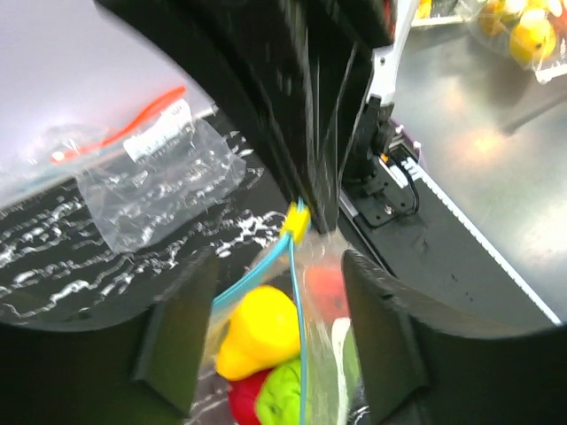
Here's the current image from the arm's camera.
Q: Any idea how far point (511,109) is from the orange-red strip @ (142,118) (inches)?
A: 24.5 in.
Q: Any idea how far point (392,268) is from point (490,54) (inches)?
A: 17.7 in.
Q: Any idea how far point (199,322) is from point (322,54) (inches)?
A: 4.3 in.
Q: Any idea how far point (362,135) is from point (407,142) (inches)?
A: 7.0 in.
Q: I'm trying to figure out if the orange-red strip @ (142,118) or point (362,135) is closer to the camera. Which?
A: Point (362,135).
